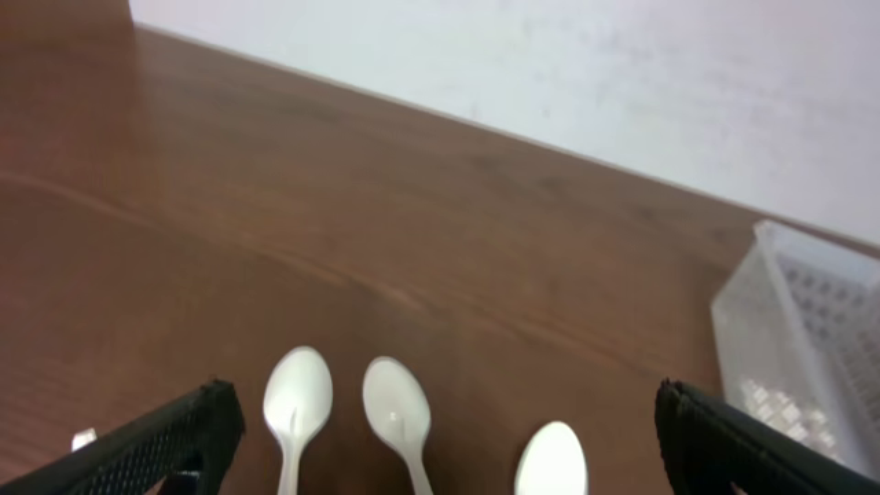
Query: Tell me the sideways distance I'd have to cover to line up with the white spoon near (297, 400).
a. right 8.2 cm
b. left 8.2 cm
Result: b
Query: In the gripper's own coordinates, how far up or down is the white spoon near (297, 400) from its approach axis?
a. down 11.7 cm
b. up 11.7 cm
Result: a
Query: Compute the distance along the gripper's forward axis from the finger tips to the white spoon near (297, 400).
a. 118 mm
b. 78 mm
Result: a
